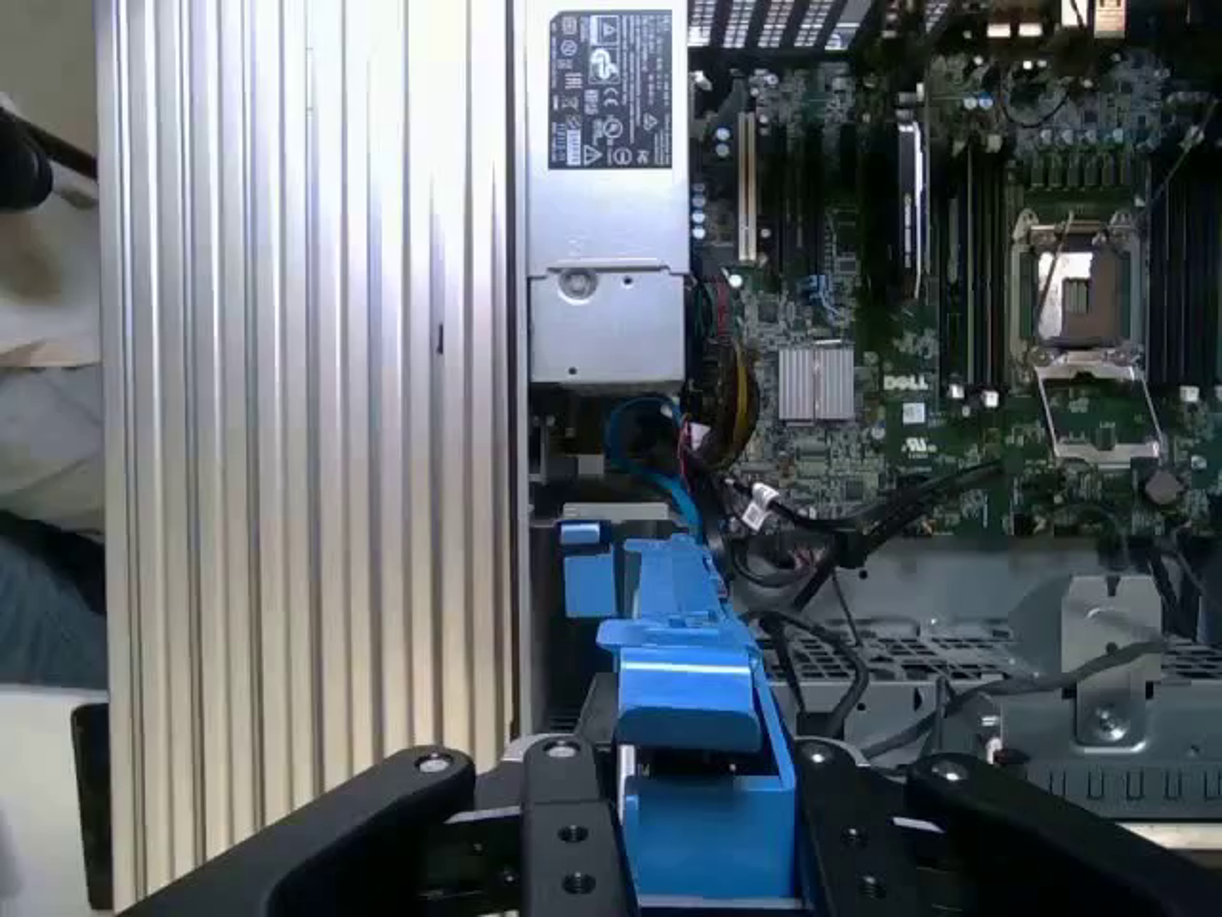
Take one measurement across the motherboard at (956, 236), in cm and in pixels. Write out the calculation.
Real size: about 27.6 cm
Endpoints: (956, 50), (956, 532)
Size in the image = 532 - 50 = 482 px
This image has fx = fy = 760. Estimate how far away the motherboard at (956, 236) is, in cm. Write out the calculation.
Distance from the camera = focal length * real size / size in the image = 760 * 27.6 / 482 = 43.5 cm
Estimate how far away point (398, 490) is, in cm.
47.4
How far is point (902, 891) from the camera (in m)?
0.082
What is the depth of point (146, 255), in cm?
47.2
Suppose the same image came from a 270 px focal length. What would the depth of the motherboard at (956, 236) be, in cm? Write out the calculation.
Distance from the camera = focal length * real size / size in the image = 270 * 27.6 / 482 = 15.5 cm
